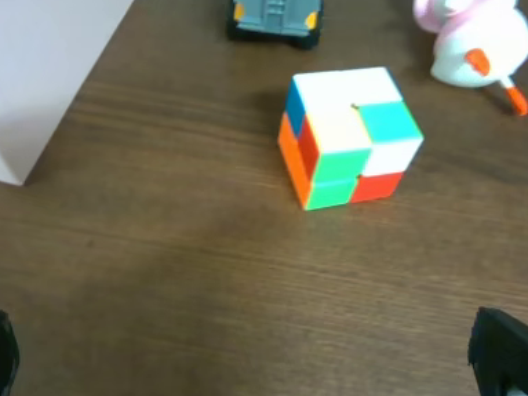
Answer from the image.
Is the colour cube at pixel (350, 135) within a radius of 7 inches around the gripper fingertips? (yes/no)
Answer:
Yes
